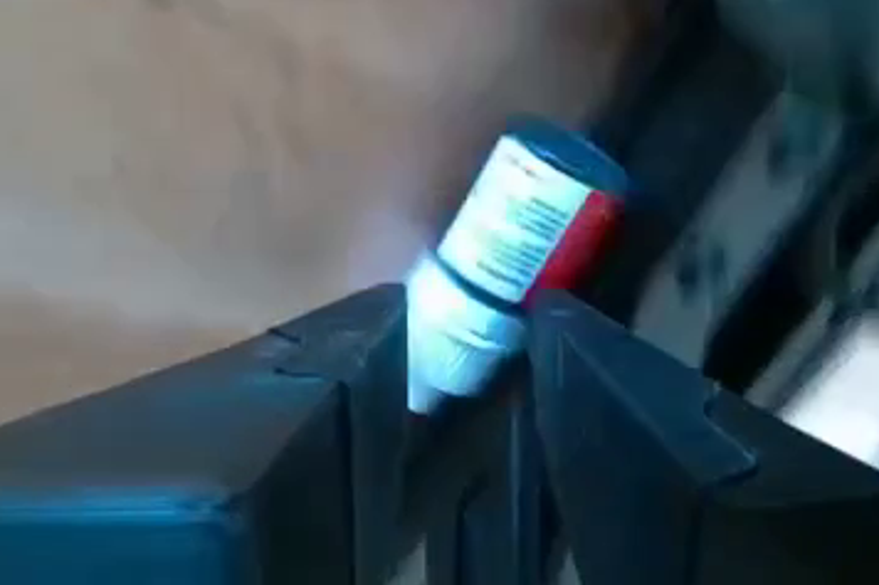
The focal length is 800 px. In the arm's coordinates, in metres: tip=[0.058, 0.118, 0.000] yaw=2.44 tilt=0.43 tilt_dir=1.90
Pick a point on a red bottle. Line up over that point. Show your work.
Red bottle: at (549, 218)
Going straight down, the gripper lands at: (479, 317)
Error right in the picture ≈ 0.010 m
Error up in the picture ≈ 0.013 m
Picture right, in the arm's axes = (cos(yaw), sin(yaw)) = (cos(2.44), sin(2.44)) = (-0.764, 0.645)
Picture up, in the arm's axes = (-sin(yaw), cos(yaw)) = (-0.645, -0.764)
Move = error right × picture right + error up × picture up = 0.010 × (-0.764, 0.645) + 0.013 × (-0.645, -0.764) = (-0.016, -0.003) m
Goal = tip + move = (0.058, 0.118) + (-0.016, -0.003) = (0.042, 0.115) m
Length of the move = √((-0.016)² + (-0.003)²) = 0.016 m
Already lined up (within 0.02 m)? 0.016 < 0.02, so yes
